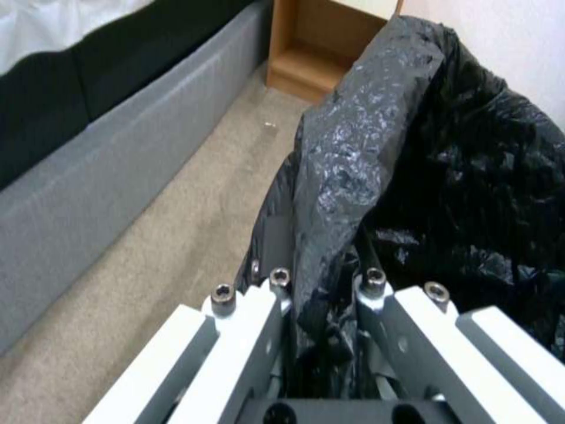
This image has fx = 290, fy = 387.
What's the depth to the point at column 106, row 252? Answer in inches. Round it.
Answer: 23 inches
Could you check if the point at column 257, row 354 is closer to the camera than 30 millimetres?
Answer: no
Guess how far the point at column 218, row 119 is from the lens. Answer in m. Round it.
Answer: 0.88 metres
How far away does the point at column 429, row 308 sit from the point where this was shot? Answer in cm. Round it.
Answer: 8 centimetres
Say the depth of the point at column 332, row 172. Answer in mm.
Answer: 105 millimetres
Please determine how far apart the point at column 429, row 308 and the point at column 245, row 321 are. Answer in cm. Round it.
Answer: 5 centimetres
